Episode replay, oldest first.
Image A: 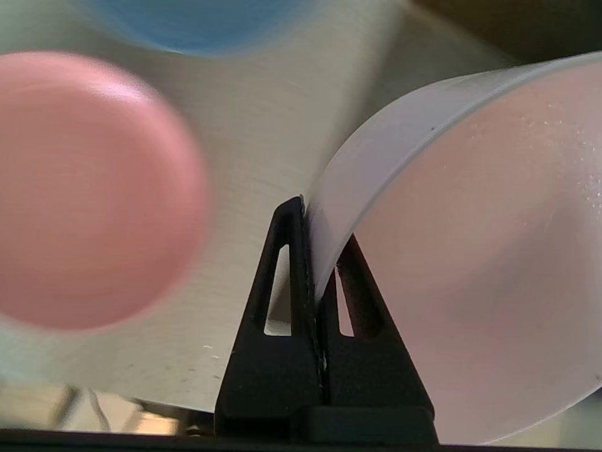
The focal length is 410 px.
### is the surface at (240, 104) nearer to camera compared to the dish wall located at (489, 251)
No.

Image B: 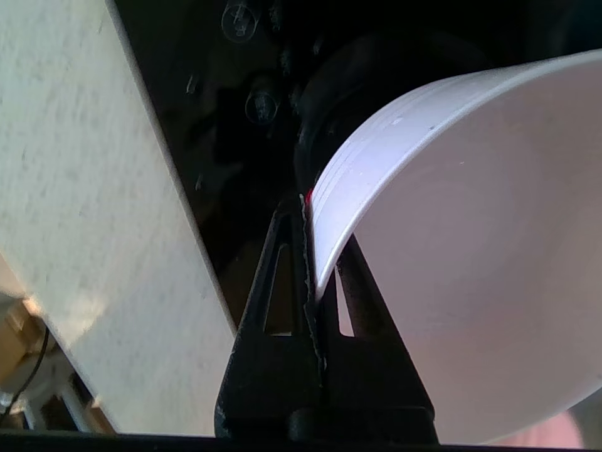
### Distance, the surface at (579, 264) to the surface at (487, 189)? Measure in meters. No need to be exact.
Taking depth into account, the surface at (579, 264) and the surface at (487, 189) are 0.05 m apart.

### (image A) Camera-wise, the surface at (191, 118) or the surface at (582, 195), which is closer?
Comparing how far the surface at (191, 118) and the surface at (582, 195) are from the camera, the nearer is the surface at (582, 195).

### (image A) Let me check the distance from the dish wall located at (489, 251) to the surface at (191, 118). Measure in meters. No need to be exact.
The distance separating the dish wall located at (489, 251) and the surface at (191, 118) is roughly 0.23 m.

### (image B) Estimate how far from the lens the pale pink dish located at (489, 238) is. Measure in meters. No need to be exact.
In camera coordinates, the pale pink dish located at (489, 238) has a depth of 0.19 m.

